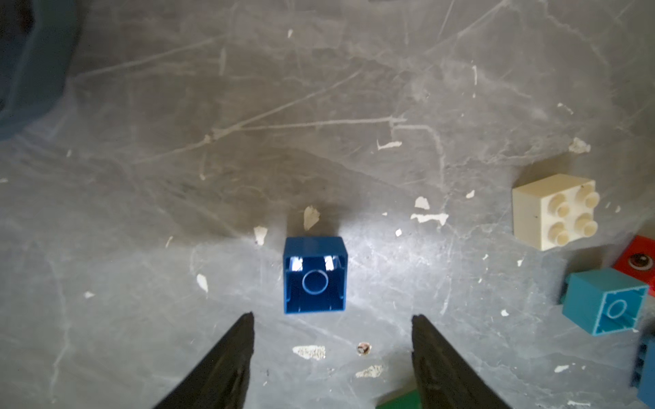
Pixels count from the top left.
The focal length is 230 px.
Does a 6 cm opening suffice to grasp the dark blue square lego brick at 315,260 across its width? Yes
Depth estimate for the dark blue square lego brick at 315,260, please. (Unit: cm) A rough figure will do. 11 cm, roughly.
